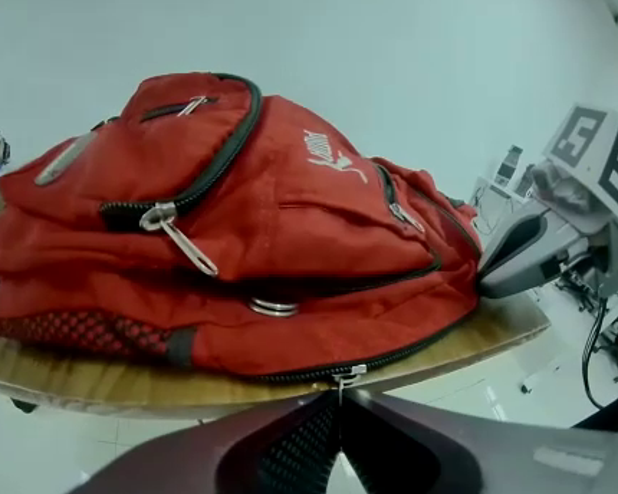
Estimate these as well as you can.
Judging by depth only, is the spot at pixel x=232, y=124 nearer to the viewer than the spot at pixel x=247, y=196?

no

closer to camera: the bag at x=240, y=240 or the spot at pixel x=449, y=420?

the spot at pixel x=449, y=420

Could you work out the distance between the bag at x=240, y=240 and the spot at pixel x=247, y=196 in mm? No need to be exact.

about 28 mm

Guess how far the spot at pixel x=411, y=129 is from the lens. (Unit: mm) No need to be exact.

about 936 mm

